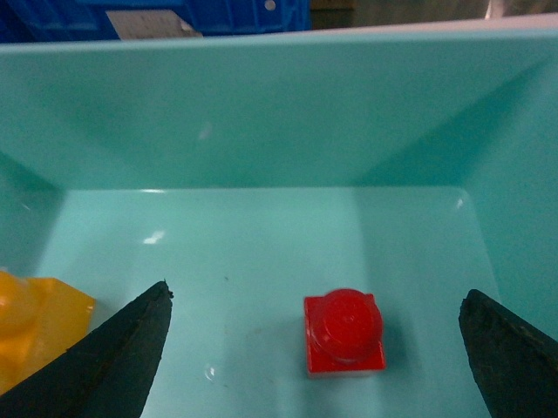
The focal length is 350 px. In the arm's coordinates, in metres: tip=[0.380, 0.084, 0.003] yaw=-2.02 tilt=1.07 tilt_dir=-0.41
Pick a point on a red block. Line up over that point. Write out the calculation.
Red block: at (344, 333)
Going straight down, the gripper lands at: (315, 322)
Error right in the picture ≈ 0.010 m
Error up in the picture ≈ -0.005 m
Picture right, in the arm's axes = (cos(yaw), sin(yaw)) = (cos(-2.02), sin(-2.02)) = (-0.434, -0.901)
Picture up, in the arm's axes = (-sin(yaw), cos(yaw)) = (0.901, -0.434)
Move = error right × picture right + error up × picture up = 0.010 × (-0.434, -0.901) + (-0.005) × (0.901, -0.434) = (-0.009, -0.007) m
New position = tip + move = (0.380, 0.084) + (-0.009, -0.007) = (0.371, 0.077) m
Length of the move = √((-0.009)² + (-0.007)²) = 0.011 m
Lined up before moving (within 0.02 m)? 0.011 < 0.02, so yes
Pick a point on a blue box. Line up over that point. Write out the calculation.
Blue box: at (231, 16)
Going straight down, the gripper lands at: (315, 322)
Error right in the picture ≈ -0.074 m
Error up in the picture ≈ 0.317 m
Picture right, in the arm's axes = (cos(yaw), sin(yaw)) = (cos(-2.02), sin(-2.02)) = (-0.434, -0.901)
Picture up, in the arm's axes = (-sin(yaw), cos(yaw)) = (0.901, -0.434)
Move = error right × picture right + error up × picture up = -0.074 × (-0.434, -0.901) + 0.317 × (0.901, -0.434) = (0.318, -0.071) m
New position = tip + move = (0.380, 0.084) + (0.318, -0.071) = (0.698, 0.013) m
Length of the move = √(0.318² + (-0.071)²) = 0.326 m
Lined up before moving (within 0.02 m)? 0.326 ≥ 0.02, so no
